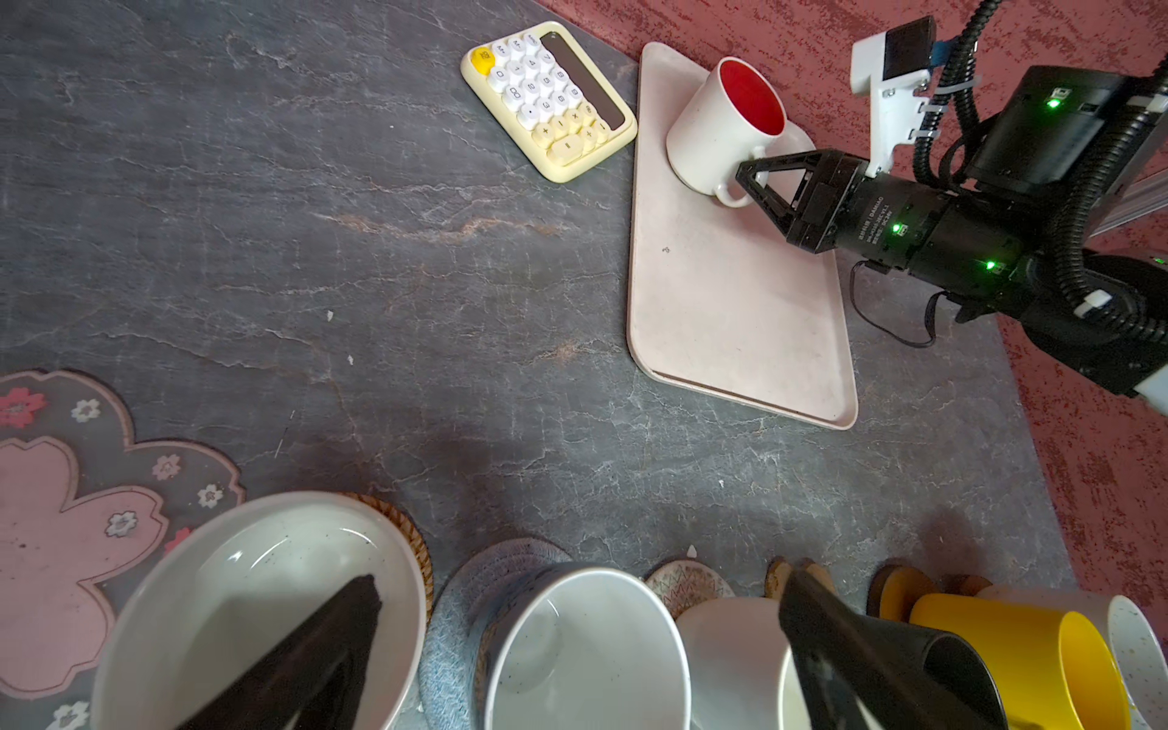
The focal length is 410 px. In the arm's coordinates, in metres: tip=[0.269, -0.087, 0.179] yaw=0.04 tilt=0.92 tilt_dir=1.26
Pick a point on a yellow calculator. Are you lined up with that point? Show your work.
Yellow calculator: pixel (533, 74)
Going straight down, the gripper lands at: (454, 562)
Gap right in the image ≈ 0.025 m
Gap up in the image ≈ 0.361 m
Image right, in the arm's axes = (cos(yaw), sin(yaw)) = (cos(0.04), sin(0.04)) = (0.999, 0.040)
Image up, in the arm's axes = (-sin(yaw), cos(yaw)) = (-0.040, 0.999)
Move = gap right × image right + gap up × image up = 0.025 × (0.999, 0.040) + 0.361 × (-0.040, 0.999) = (0.011, 0.362) m
Target = tip + move = (0.269, -0.087) + (0.011, 0.362) = (0.280, 0.275) m
Length of the move = √(0.011² + 0.362²) = 0.362 m
Lined up (within 0.02 m)? 0.362 ≥ 0.02, so no
